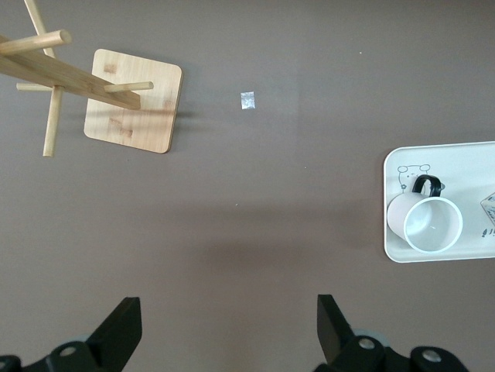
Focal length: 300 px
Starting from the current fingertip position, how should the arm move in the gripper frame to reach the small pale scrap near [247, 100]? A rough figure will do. 1cm to the right, 19cm up, 39cm forward.
